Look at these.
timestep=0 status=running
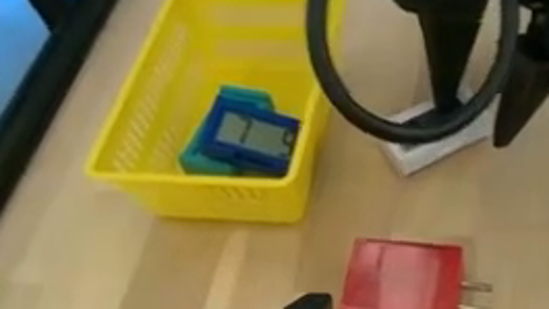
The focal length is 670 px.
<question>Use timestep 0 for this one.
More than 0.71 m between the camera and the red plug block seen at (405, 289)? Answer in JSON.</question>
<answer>{"value": false}</answer>
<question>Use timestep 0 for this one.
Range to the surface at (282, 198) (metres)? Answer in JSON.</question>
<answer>{"value_m": 0.352}</answer>
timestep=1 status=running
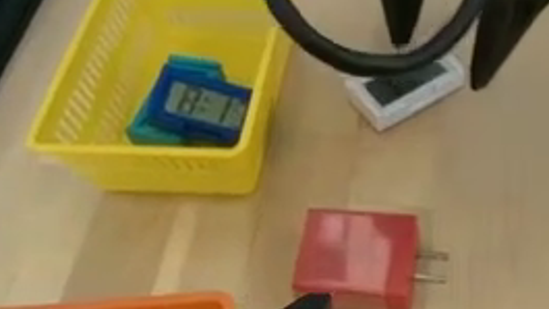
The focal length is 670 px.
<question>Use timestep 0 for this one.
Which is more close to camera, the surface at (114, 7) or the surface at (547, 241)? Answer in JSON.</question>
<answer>{"value": "surface at (547, 241)"}</answer>
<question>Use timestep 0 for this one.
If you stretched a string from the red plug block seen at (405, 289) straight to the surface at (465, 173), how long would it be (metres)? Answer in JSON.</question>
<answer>{"value_m": 0.097}</answer>
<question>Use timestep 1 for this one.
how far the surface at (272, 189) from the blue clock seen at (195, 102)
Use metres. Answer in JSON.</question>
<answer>{"value_m": 0.068}</answer>
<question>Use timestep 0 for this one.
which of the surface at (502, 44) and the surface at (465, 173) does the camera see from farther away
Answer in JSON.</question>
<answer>{"value": "surface at (465, 173)"}</answer>
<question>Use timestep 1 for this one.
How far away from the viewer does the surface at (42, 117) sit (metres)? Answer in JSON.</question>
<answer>{"value_m": 0.370}</answer>
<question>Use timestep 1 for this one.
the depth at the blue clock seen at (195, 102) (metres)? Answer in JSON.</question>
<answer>{"value_m": 0.403}</answer>
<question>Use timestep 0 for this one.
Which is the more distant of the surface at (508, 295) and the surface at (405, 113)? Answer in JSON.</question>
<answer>{"value": "surface at (405, 113)"}</answer>
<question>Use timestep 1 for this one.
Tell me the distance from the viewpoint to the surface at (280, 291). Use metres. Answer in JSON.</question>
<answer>{"value_m": 0.342}</answer>
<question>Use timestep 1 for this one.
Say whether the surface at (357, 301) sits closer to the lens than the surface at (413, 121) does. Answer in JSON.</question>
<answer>{"value": true}</answer>
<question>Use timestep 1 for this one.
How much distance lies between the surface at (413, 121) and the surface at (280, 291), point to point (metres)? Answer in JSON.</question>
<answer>{"value_m": 0.127}</answer>
